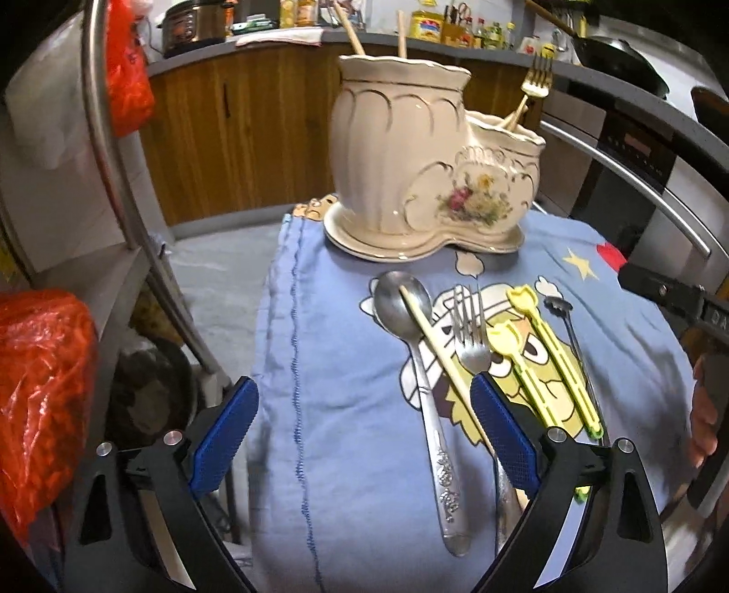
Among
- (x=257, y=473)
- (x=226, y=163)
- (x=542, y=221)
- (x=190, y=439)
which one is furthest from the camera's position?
(x=226, y=163)

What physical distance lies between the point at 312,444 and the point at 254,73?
3.410 ft

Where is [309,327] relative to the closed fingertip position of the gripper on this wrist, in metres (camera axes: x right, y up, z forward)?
(-0.034, 0.018, 0.041)

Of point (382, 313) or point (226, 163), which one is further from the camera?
point (226, 163)

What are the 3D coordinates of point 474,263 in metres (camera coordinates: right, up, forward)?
(0.096, 0.033, 0.230)

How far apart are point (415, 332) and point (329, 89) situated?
3.187ft

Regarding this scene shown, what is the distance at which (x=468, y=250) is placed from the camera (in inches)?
9.29

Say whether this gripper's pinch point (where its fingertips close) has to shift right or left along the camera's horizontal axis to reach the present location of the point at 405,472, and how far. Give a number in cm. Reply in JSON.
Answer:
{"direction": "right", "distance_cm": 2.0}

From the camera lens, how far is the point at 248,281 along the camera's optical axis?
0.910 meters

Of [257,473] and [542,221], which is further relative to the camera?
[542,221]

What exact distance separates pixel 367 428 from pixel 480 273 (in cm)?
16.0

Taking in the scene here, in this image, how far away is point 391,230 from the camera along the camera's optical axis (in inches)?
7.49

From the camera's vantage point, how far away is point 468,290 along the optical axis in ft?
0.687

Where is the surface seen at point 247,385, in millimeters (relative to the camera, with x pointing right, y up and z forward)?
(-46, -33, 100)

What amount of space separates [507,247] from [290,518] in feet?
0.805

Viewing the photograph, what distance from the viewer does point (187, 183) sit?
870mm

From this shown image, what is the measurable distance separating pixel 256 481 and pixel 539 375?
0.597 ft

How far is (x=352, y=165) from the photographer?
0.158 metres

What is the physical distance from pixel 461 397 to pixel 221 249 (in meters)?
1.110

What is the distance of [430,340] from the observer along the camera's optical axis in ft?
0.557

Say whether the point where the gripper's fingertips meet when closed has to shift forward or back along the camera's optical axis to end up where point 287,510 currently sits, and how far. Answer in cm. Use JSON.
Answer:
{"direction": "back", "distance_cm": 3.1}

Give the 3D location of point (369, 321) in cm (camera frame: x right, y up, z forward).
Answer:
(0.3, -1.3, 18.2)

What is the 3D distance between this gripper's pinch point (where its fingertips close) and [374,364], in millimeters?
31

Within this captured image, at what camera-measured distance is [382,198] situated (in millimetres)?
166

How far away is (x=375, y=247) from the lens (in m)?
0.201

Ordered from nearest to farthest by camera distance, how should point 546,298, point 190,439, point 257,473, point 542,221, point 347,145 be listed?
1. point 190,439
2. point 257,473
3. point 347,145
4. point 546,298
5. point 542,221

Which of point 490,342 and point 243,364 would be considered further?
point 243,364
